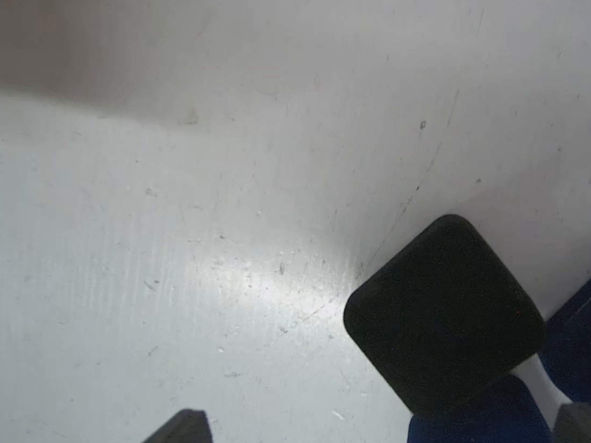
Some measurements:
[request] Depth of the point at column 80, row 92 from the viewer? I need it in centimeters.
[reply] ~18.0 cm
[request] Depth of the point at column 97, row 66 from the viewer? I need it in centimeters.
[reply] ~17.5 cm
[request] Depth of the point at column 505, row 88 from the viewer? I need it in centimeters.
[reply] ~12.2 cm
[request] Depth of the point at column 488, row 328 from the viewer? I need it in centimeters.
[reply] ~11.7 cm
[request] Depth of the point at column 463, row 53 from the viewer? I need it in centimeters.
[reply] ~12.4 cm
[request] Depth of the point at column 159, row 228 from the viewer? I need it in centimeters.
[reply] ~17.9 cm
